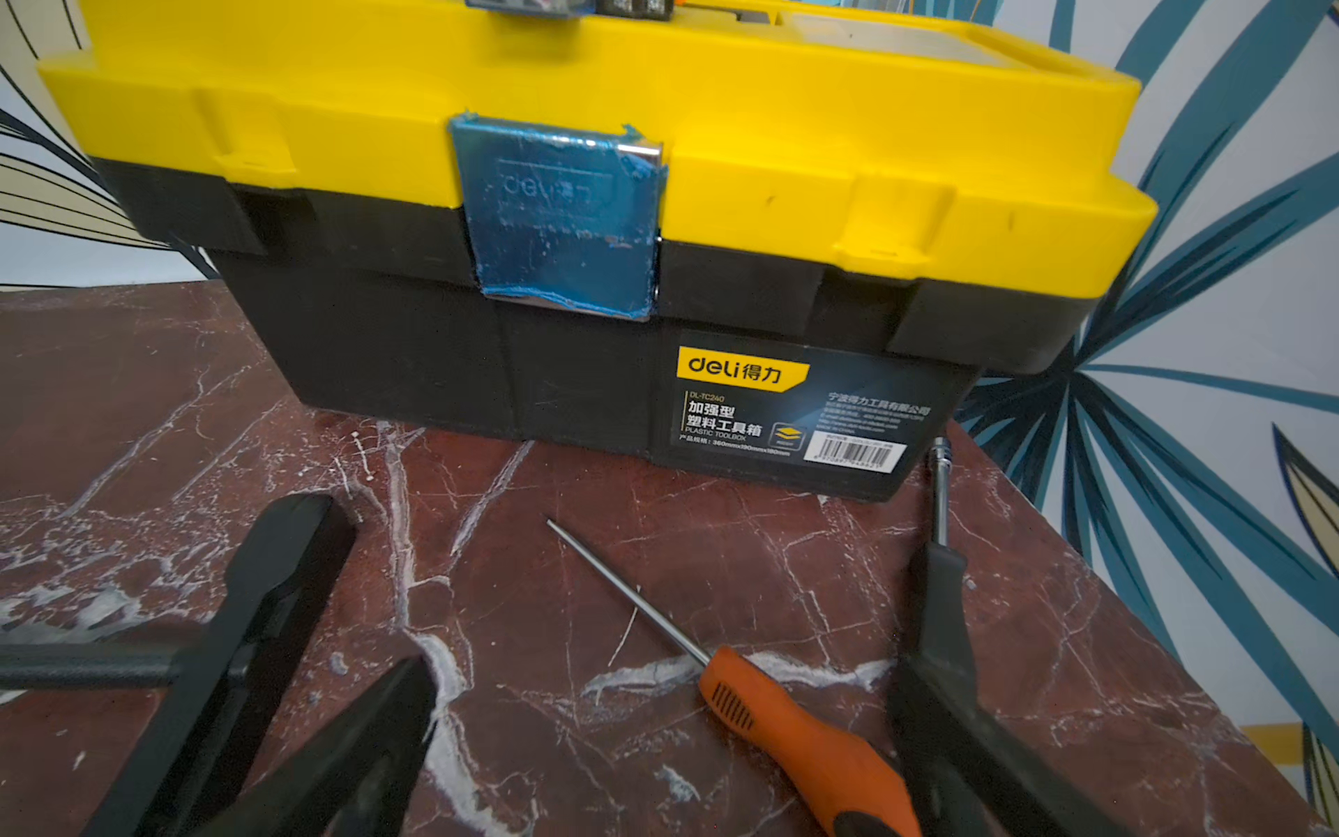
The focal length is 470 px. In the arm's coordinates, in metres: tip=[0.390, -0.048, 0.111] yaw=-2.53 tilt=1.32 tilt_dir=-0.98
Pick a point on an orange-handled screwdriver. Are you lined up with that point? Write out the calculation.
Orange-handled screwdriver: pixel (783, 732)
Going straight down, the gripper lands at: (640, 806)
Error right in the picture ≈ 0.047 m
Error up in the picture ≈ 0.015 m
Picture right, in the arm's axes = (cos(yaw), sin(yaw)) = (cos(-2.53), sin(-2.53)) = (-0.819, -0.574)
Picture up, in the arm's axes = (-sin(yaw), cos(yaw)) = (0.574, -0.819)
Move = error right * picture right + error up * picture up = 0.047 * (-0.819, -0.574) + 0.015 * (0.574, -0.819) = (-0.030, -0.039) m
New position = tip + move = (0.390, -0.048) + (-0.030, -0.039) = (0.360, -0.087) m
Distance to move = sqrt((-0.030)^2 + (-0.039)^2) = 0.049 m
Lined up (within 0.02 m)? 0.049 >= 0.02, so no
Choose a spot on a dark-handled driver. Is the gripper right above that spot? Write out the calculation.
Dark-handled driver: pixel (941, 580)
Going straight down, the gripper lands at: (640, 806)
Error right in the picture ≈ 0.128 m
Error up in the picture ≈ 0.071 m
Picture right, in the arm's axes = (cos(yaw), sin(yaw)) = (cos(-2.53), sin(-2.53)) = (-0.819, -0.574)
Picture up, in the arm's axes = (-sin(yaw), cos(yaw)) = (0.574, -0.819)
Move = error right * picture right + error up * picture up = 0.128 * (-0.819, -0.574) + 0.071 * (0.574, -0.819) = (-0.064, -0.132) m
New position = tip + move = (0.390, -0.048) + (-0.064, -0.132) = (0.326, -0.180) m
Distance to move = sqrt((-0.064)^2 + (-0.132)^2) = 0.147 m
Lined up (within 0.02 m)? 0.147 >= 0.02, so no
